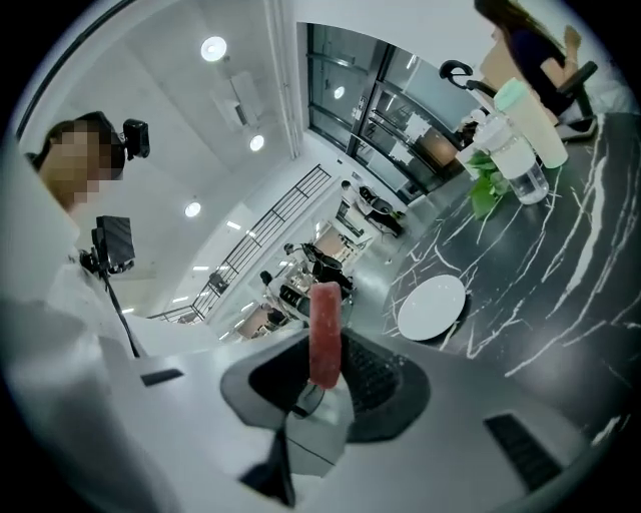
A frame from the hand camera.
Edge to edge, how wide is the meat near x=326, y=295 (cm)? 1.9 centimeters
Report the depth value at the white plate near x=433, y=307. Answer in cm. 25.5 centimeters
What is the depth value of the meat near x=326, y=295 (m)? 0.097 meters
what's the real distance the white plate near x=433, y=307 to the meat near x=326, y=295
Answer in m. 0.279 meters
